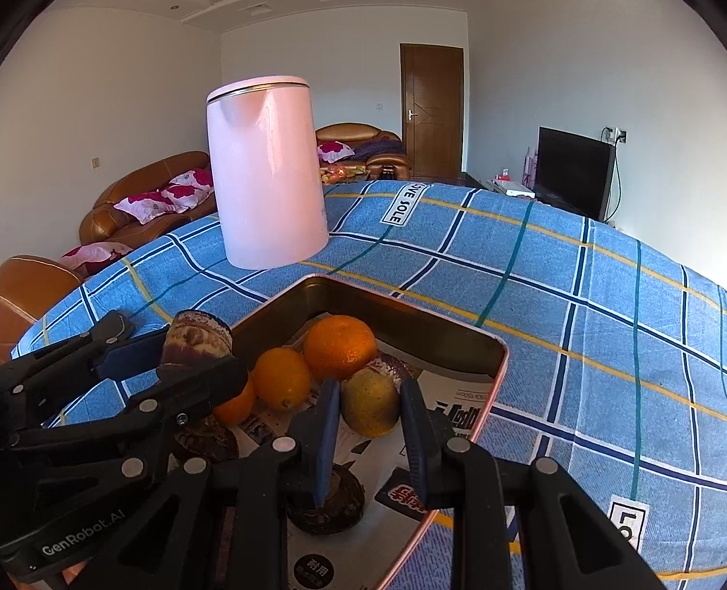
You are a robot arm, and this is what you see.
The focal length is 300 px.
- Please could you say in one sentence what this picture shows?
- It shows a black gripper holding a small round item over a tray of fruit and other round items on a blue plaid cloth in a living room.
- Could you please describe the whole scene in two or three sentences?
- A black two-jawed gripper holds a small round yellowish-green item above a rectangular tray containing orange fruits and some dark, brownish round items. The tray sits on a blue plaid cloth beside a tall pale pink container with a lid. In the background are brown leather-look sofas with pink and white cushions, a closed brown door and a black flat screen.
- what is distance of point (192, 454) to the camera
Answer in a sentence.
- Point (192, 454) appears at a camera distance of 115 millimeters.
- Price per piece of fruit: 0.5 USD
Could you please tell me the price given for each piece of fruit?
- 0.5 USD
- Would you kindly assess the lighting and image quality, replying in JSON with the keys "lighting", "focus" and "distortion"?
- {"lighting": "bright on the cloth, with darker areas inside the tray and on the gripper", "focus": "mostly clear", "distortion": "wide-angle curvature with dark corners"}
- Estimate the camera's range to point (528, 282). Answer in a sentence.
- The camera sees point (528, 282) at a depth of 267 millimeters.
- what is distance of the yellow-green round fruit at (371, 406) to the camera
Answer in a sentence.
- In this image, the depth of the yellow-green round fruit at (371, 406) is roughly 108 millimeters.
